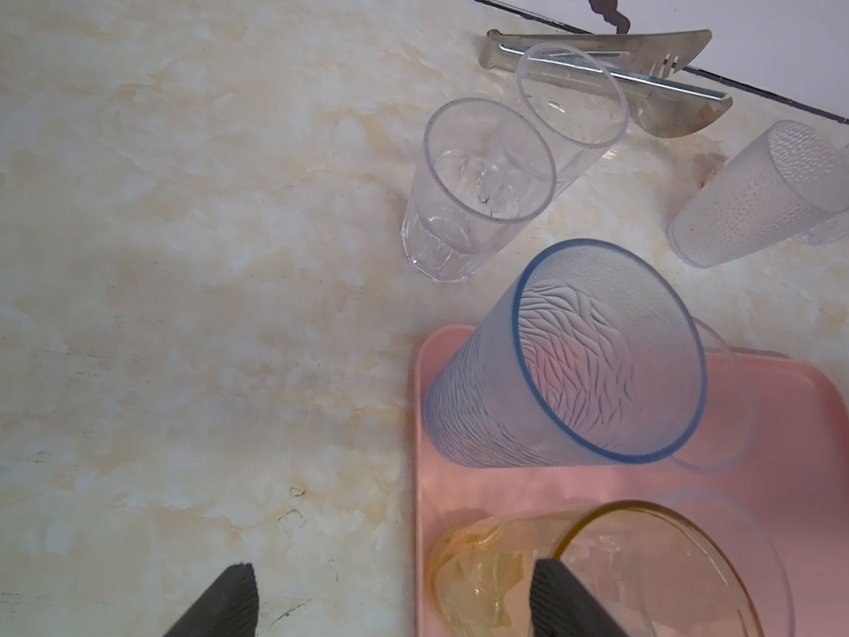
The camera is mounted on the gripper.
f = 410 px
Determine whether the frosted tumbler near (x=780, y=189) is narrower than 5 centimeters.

No

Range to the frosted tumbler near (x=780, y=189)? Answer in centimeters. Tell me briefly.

The camera sees the frosted tumbler near (x=780, y=189) at a depth of 28.9 centimeters.

